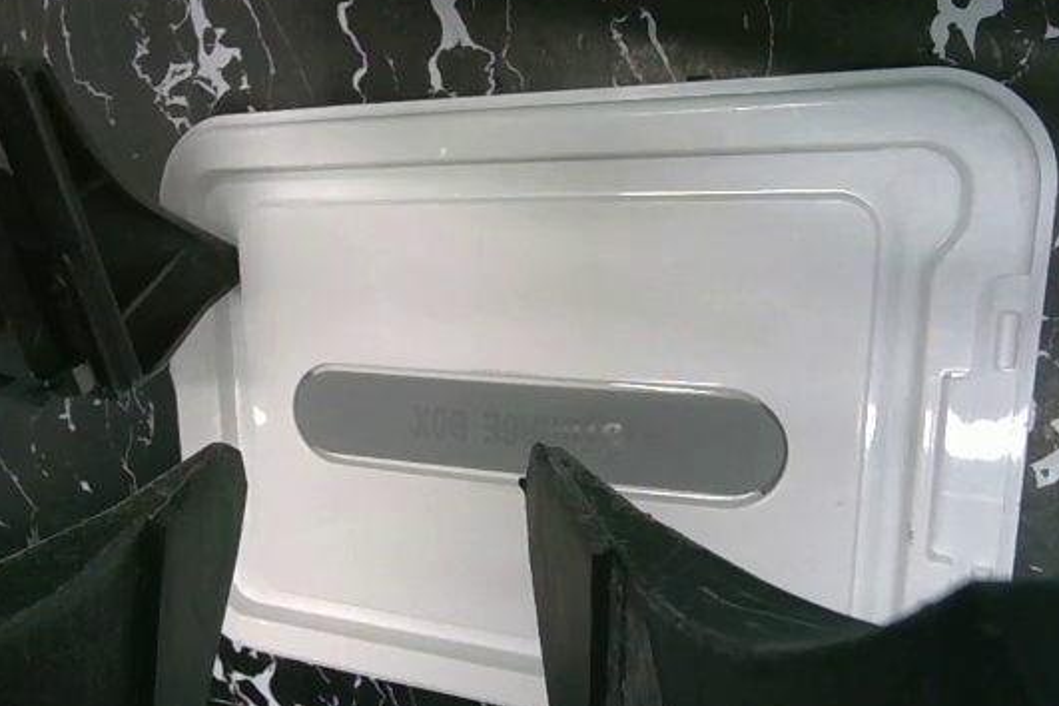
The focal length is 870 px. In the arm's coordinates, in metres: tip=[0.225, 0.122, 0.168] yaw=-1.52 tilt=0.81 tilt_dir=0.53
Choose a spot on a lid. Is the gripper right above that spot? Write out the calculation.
Lid: pixel (615, 314)
Spot straight below the gripper: (589, 347)
Gap right in the image ≈ 0.008 m
Gap up in the image ≈ 0.011 m
Image right, in the arm's axes = (cos(yaw), sin(yaw)) = (cos(-1.52), sin(-1.52)) = (0.051, -0.999)
Image up, in the arm's axes = (-sin(yaw), cos(yaw)) = (0.999, 0.051)
Move = gap right · image right + gap up · image up = 0.008 · (0.051, -0.999) + 0.011 · (0.999, 0.051) = (0.011, -0.007) m
Target = tip + move = (0.225, 0.122) + (0.011, -0.007) = (0.236, 0.115) m
Distance to move = √(0.011² + (-0.007)²) = 0.013 m
Lined up (within 0.02 m)? 0.013 < 0.02, so yes
